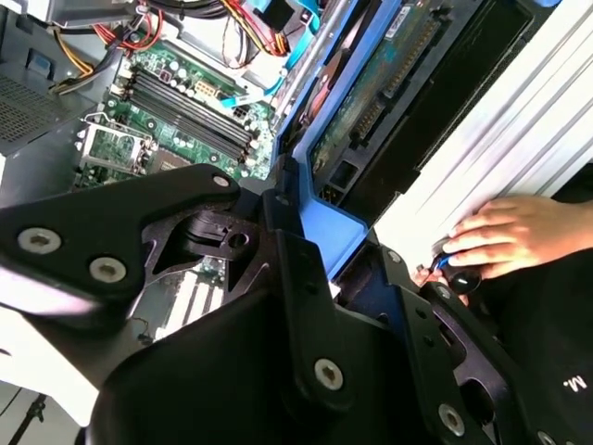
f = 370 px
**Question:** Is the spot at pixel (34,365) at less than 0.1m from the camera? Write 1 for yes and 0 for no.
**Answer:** 1

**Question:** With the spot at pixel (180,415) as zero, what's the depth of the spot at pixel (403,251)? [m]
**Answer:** Around 0.45m.

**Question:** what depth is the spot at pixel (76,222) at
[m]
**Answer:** Around 0.07m.

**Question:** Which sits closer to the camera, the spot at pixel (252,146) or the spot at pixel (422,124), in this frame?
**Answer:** The spot at pixel (422,124).

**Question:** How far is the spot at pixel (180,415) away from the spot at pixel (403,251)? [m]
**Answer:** Around 0.48m.

